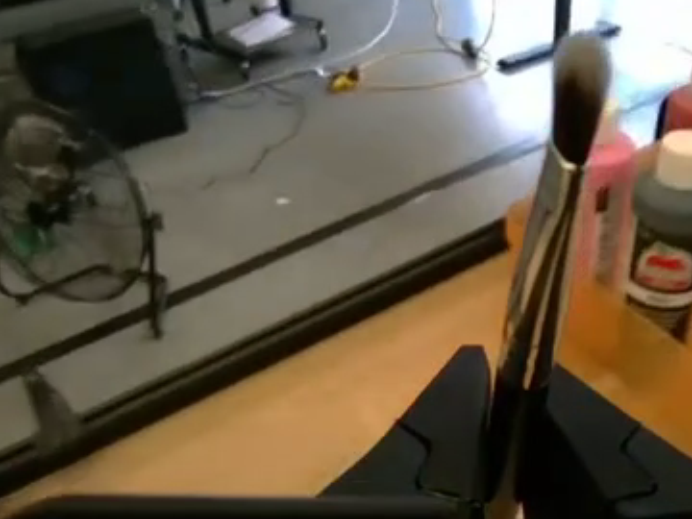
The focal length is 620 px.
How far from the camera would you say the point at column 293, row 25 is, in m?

Approximately 3.332 m.

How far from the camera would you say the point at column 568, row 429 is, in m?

Approximately 0.070 m.

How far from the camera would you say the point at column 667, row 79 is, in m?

Approximately 2.592 m.

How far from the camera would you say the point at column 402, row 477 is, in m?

Approximately 0.062 m.

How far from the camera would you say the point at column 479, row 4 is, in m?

Approximately 3.678 m.

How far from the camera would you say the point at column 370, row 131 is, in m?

Approximately 2.596 m.

